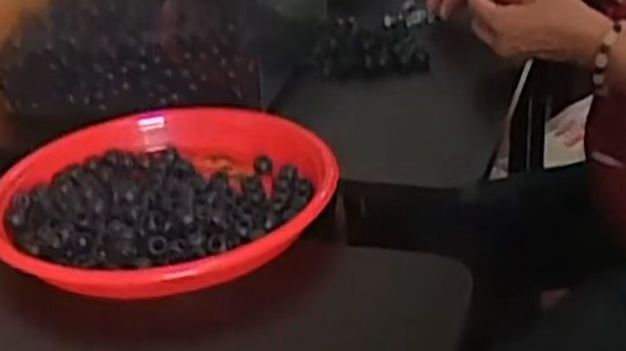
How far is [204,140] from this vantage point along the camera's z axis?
2.406ft

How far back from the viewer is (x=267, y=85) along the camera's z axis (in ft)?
2.83

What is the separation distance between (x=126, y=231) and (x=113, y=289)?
0.04 meters

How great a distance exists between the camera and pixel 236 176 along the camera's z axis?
2.280 ft

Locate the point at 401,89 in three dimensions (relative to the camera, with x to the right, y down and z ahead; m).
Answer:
(0.085, -0.083, 0.883)

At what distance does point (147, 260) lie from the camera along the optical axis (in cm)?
58.0

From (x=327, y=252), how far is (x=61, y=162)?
0.24m

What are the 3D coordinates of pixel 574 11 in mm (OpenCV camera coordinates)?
(239, -150, 834)

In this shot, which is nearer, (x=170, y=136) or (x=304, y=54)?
(x=170, y=136)

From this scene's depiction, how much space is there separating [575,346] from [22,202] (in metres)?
0.49

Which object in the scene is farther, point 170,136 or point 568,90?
point 568,90

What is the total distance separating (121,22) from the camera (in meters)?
0.82

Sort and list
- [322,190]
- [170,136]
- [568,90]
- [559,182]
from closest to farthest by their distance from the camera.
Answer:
1. [322,190]
2. [170,136]
3. [559,182]
4. [568,90]

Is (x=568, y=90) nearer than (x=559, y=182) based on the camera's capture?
No

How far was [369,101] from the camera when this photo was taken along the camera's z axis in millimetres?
882

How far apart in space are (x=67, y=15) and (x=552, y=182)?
0.54 meters

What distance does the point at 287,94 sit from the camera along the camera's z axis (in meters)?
0.86

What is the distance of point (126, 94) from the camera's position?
81.2cm

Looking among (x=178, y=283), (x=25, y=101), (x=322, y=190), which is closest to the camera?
(x=178, y=283)

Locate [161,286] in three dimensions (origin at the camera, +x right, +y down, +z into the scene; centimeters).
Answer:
(-9.3, 6.8, 56.7)

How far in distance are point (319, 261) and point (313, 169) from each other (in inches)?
3.62

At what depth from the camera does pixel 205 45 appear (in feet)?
2.42

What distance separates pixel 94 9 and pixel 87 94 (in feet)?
0.25
